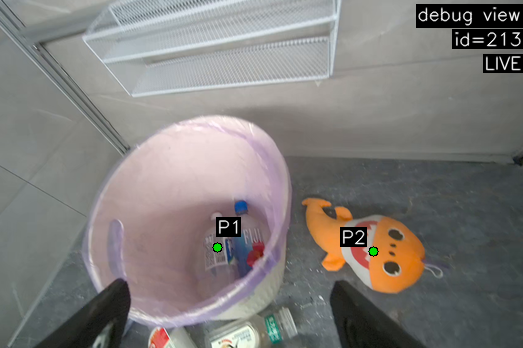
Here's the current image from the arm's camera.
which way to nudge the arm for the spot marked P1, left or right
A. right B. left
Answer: B
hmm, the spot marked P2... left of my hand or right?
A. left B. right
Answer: B
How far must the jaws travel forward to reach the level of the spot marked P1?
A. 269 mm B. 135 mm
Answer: A
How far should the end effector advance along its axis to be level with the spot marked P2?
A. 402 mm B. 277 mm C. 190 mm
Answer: C
